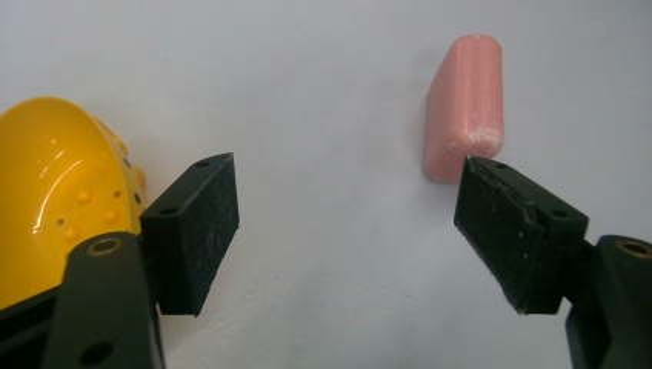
[request] Could you estimate how far the pink block near 465,105 is from the camera in inches? Return JSON.
[reply] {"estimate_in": 7}
[request] Could you estimate how far the spot at 469,263 is from the camera in inches? Return JSON.
[reply] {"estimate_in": 8}
[request] Could you estimate how far the spot at 389,302 is from the camera in inches? Return JSON.
[reply] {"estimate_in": 7}
[request] Could you estimate how far the spot at 299,309 is from the camera in inches? Return JSON.
[reply] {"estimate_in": 7}
